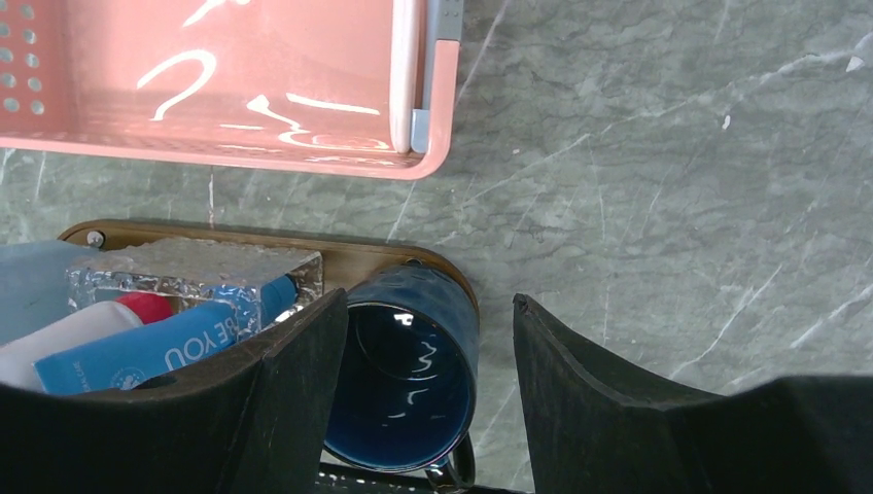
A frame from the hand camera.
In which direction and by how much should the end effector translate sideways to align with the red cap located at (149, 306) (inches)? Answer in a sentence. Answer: The side offset from the fingertips to the red cap located at (149, 306) works out to 5.4 in left.
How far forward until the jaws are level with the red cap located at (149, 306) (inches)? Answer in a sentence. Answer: The red cap located at (149, 306) lies ahead of the gripper tips, along the gripper axis, by 1.3 in.
